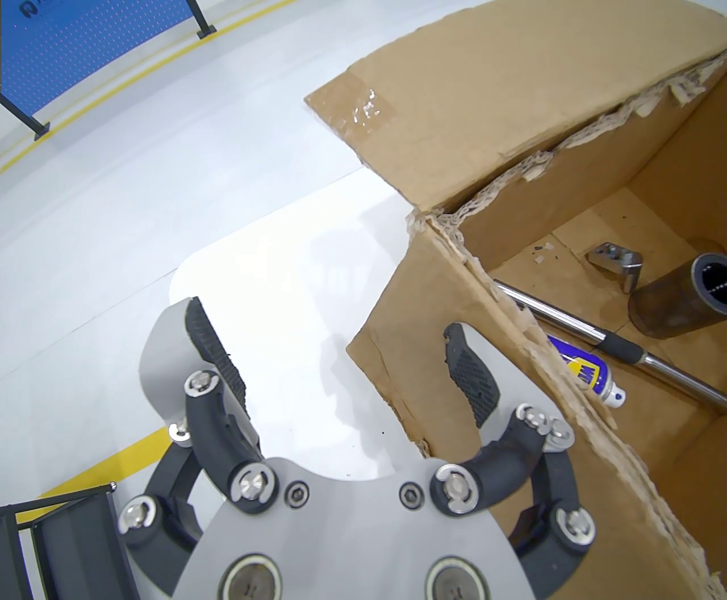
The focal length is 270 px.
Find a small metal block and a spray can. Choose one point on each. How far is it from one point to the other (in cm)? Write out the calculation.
Small metal block: at (615, 260), depth ≈ 23.7 cm
Spray can: at (585, 368), depth ≈ 18.9 cm
Difference across the image ≈ 11.4 cm
Depth difference = 23.7 − 18.9 = 4.8 cm
Straight-line distance = √(difference across the image² + depth difference²) = √(11.4² + 4.8²) = 12.4 cm
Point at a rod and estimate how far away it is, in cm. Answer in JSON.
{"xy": [597, 336], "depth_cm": 22.7}
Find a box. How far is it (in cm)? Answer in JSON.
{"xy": [512, 101], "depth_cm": 13.2}
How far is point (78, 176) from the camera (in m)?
1.467
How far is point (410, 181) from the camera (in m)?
0.127
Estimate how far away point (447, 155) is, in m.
0.128
